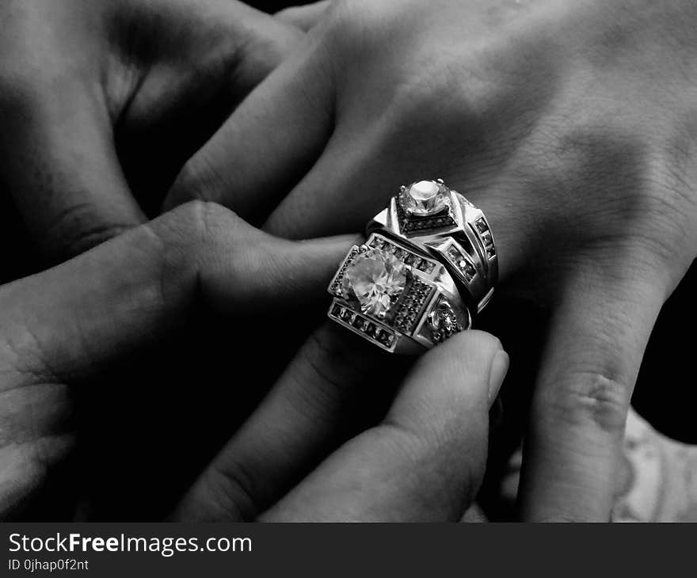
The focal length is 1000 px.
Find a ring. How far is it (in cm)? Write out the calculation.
Location: (396, 296)
Edges: (337, 271), (469, 328)
Size in pixels = sqrt((469 - 337)^2 + (328 - 271)^2) = 144 px
Actual size ≈ 2.4 cm
Distance from the camera = focal length * actual size / size in pixels = 1000 * 2.4 / 144 = 16.7 cm
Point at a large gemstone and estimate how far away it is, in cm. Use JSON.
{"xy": [375, 281], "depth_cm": 16.7}
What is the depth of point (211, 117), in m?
0.230
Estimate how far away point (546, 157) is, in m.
0.189
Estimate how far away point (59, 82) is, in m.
0.201
